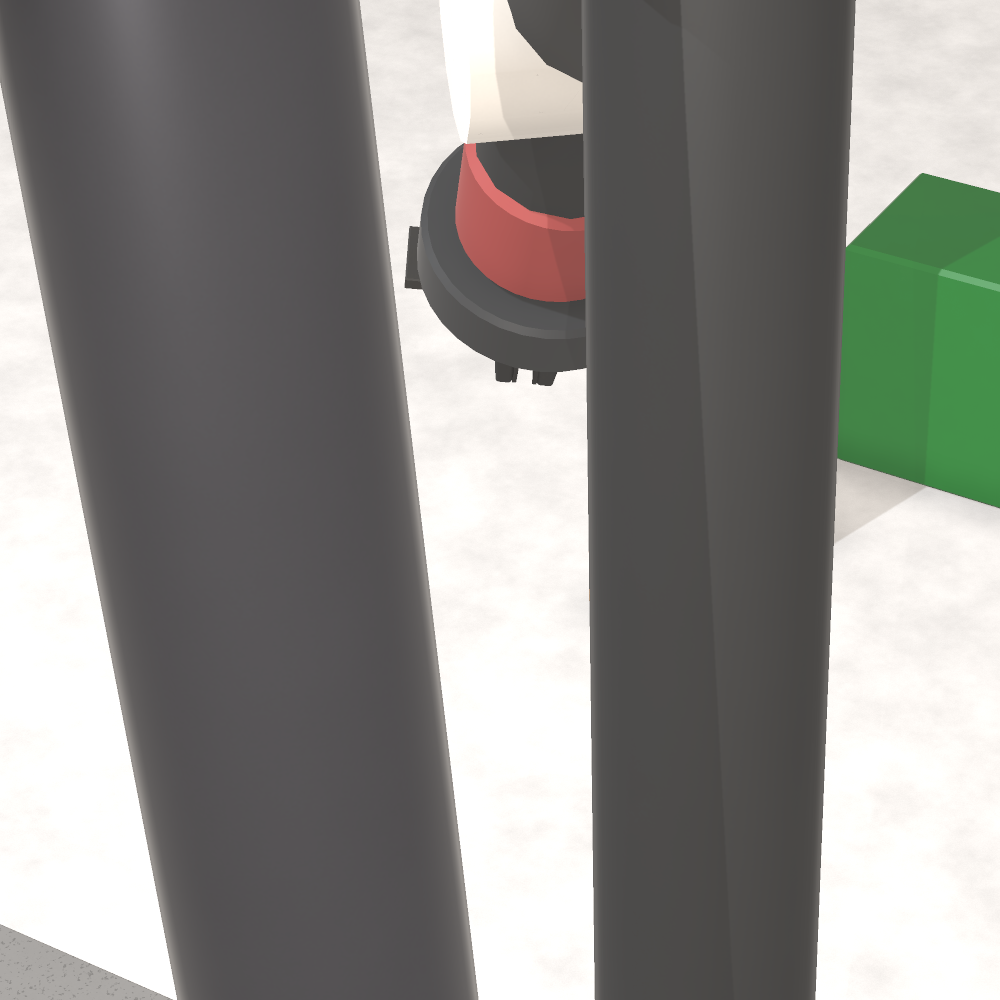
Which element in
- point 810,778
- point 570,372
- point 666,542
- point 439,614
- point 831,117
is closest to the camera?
point 831,117

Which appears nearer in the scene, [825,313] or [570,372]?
[825,313]

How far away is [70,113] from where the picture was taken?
1.519 feet

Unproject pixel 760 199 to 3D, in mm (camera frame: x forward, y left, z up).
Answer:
(649, -55, 63)

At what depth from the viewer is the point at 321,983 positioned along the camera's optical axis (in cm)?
55.7

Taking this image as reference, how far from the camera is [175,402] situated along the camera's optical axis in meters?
0.488

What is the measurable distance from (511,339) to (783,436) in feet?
1.001

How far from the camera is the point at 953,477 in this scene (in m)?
2.572

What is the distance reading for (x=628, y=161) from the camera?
0.651 m

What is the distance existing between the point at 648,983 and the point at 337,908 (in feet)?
0.799

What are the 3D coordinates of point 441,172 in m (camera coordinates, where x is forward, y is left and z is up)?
(1.001, 0.019, 0.106)

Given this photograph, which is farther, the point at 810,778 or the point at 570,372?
the point at 570,372

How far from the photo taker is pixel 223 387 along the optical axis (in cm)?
48.6

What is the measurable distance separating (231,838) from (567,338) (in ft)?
1.501

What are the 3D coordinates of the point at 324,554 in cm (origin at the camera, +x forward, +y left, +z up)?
(50.9, 2.9, -0.9)

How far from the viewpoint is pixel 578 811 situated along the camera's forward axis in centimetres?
226.6

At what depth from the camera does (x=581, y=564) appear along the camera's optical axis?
8.261ft

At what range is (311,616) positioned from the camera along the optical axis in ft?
1.683

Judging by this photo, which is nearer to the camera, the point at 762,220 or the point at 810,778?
the point at 762,220

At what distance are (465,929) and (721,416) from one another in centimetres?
14.7

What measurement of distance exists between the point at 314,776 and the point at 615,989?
0.277 metres

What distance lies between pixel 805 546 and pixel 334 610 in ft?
0.708

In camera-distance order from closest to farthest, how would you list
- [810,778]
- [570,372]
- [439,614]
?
[810,778], [439,614], [570,372]
